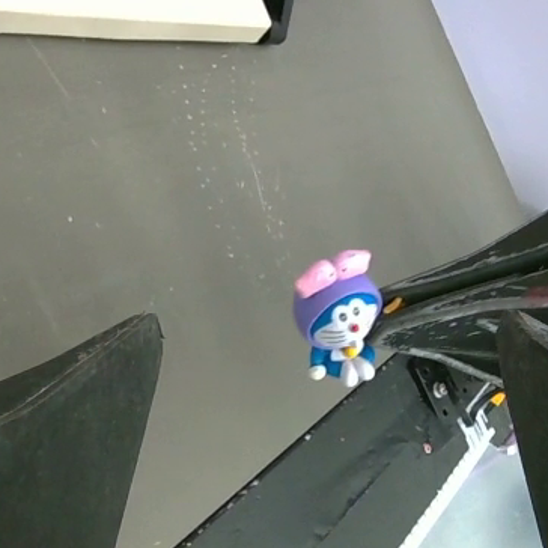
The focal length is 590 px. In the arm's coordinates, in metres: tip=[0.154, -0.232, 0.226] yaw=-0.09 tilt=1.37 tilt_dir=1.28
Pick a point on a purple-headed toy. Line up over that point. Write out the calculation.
Purple-headed toy: at (336, 298)
Spot straight below the gripper: (33, 415)
Offset right in the image ≈ 0.022 m
Offset up in the image ≈ 0.017 m
Image right, in the arm's axes = (cos(yaw), sin(yaw)) = (cos(-0.09), sin(-0.09)) = (0.996, -0.090)
Image up, in the arm's axes = (-sin(yaw), cos(yaw)) = (0.090, 0.996)
Move = offset right × image right + offset up × image up = 0.022 × (0.996, -0.090) + 0.017 × (0.090, 0.996) = (0.023, 0.015) m
New position = tip + move = (0.154, -0.232) + (0.023, 0.015) = (0.177, -0.217) m
Distance to move = √(0.023² + 0.015²) = 0.027 m
Lined up to begin with (within 0.02 m)? 0.027 ≥ 0.02, so no
